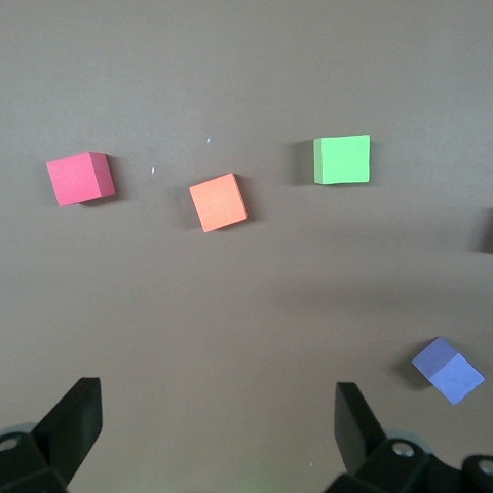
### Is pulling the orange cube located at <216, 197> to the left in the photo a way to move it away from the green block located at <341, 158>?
Yes

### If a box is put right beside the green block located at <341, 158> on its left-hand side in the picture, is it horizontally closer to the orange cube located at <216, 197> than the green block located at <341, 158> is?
Yes

